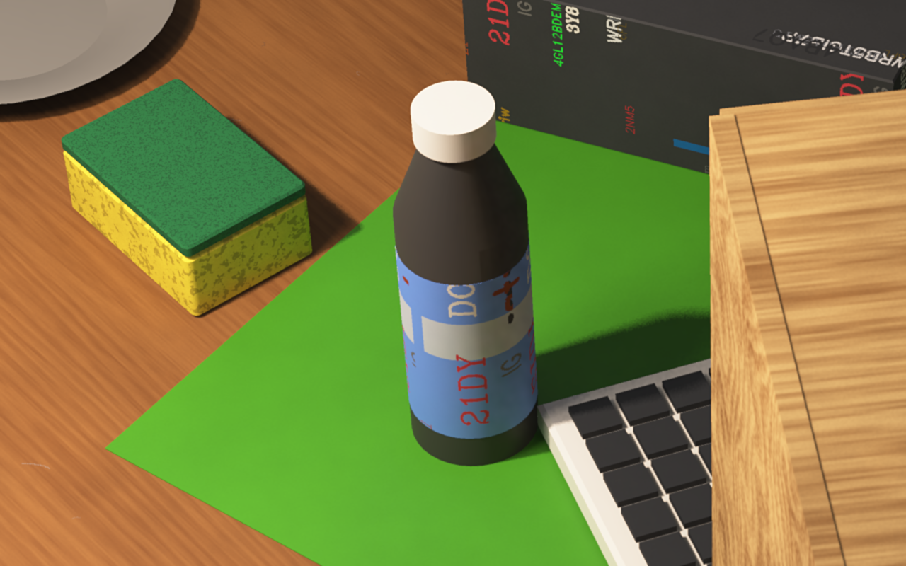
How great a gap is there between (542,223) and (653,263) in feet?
0.17

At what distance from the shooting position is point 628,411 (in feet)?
4.35

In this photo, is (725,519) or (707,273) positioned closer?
(725,519)

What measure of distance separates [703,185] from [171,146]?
219 millimetres

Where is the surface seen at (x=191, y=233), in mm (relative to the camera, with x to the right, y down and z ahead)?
(-103, -19, 1383)

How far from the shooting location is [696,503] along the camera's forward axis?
4.231 ft

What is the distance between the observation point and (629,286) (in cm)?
140.4

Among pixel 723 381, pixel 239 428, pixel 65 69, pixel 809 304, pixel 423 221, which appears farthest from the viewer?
pixel 65 69

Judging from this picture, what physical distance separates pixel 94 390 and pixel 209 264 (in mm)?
68

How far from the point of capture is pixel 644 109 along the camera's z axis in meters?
1.44

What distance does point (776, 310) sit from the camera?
39.81 inches

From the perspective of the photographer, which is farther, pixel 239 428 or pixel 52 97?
pixel 52 97

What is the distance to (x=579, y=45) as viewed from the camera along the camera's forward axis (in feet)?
4.71

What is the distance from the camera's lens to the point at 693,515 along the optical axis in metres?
1.28

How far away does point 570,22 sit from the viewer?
4.686 feet

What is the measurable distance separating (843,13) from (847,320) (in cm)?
42.1

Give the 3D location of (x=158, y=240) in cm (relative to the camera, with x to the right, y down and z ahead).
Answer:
(-11.7, -1.7, 139.5)
